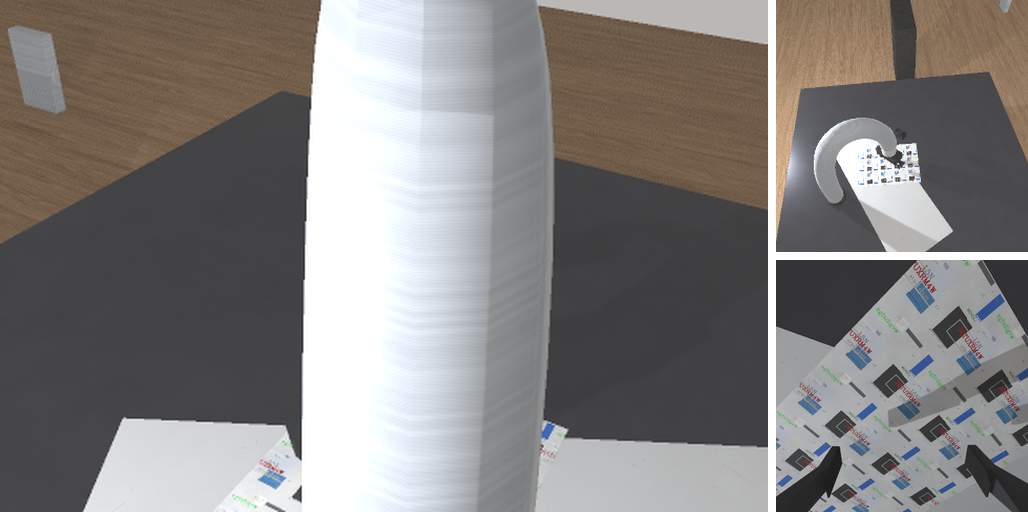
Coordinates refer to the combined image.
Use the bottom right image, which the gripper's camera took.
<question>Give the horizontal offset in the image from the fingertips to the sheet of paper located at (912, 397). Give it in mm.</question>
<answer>Right by 10 mm.</answer>
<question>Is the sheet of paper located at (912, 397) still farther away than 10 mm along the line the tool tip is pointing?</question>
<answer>Yes.</answer>
